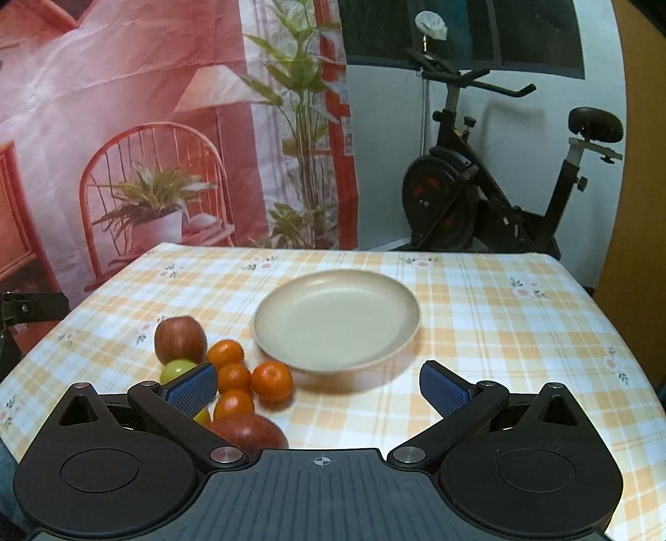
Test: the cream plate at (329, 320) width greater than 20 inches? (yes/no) no
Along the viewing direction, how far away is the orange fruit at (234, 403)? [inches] ~10.0 inches
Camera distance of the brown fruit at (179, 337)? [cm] ~30.3 centimeters
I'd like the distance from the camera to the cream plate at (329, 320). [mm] ~382 millimeters
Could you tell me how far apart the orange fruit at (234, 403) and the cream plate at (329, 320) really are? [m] ~0.166 meters
